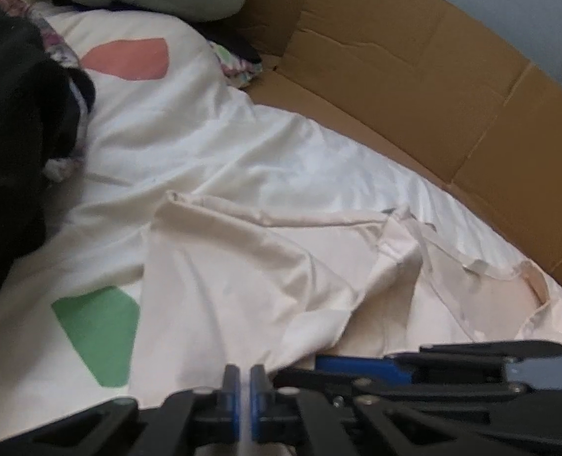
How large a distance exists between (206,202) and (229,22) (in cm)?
43.8

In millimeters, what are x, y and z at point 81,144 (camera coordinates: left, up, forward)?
(124, 57, 202)

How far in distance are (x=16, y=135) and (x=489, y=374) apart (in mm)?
234

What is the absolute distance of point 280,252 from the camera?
0.724ft

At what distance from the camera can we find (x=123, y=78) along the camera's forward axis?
255mm

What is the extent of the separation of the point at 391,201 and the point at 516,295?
0.171 metres

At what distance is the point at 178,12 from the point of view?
328 mm

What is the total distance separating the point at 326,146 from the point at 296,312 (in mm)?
202

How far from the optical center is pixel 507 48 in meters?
0.362

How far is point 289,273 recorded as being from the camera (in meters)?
0.215

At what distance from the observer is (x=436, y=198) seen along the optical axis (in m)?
0.377

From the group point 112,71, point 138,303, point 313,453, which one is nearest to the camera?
point 313,453

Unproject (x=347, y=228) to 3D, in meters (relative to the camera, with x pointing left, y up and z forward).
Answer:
(-0.049, 0.000, 0.267)

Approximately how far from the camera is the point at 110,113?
23.9 cm

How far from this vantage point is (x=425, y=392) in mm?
114

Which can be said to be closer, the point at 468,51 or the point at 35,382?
the point at 35,382

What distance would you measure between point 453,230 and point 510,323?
111mm

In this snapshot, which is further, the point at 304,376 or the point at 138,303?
the point at 138,303

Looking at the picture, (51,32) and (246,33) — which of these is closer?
(51,32)

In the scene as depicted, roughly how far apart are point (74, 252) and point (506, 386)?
0.215m

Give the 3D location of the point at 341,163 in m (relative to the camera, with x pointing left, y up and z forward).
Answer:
(-0.057, 0.061, 0.336)

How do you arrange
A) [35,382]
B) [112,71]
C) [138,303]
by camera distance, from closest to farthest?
[35,382], [138,303], [112,71]

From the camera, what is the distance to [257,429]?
0.301 ft
